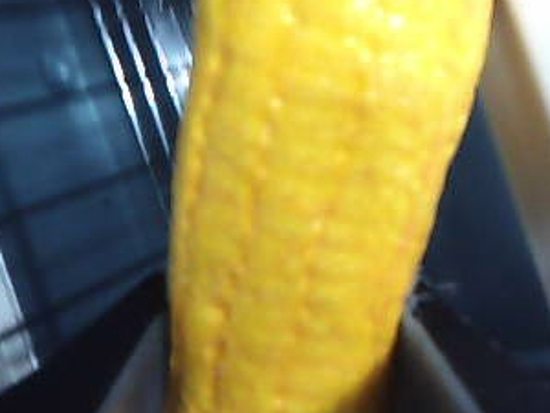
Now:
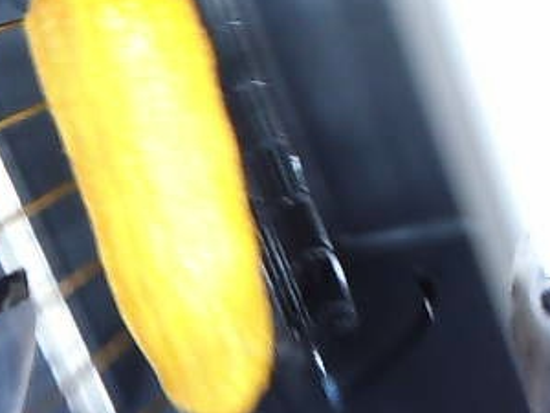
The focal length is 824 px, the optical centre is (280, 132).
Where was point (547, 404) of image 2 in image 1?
on the gripper
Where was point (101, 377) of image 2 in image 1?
on the gripper
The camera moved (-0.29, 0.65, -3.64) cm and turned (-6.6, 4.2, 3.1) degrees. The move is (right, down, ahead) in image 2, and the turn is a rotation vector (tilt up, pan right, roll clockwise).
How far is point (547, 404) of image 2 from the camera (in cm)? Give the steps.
Same point in image 1: it moves with the camera, so can't triangulate
Depth ~ 9.0 cm
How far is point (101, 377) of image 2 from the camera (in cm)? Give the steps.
Same point in image 1: it moves with the camera, so can't triangulate
Depth ~ 9.4 cm
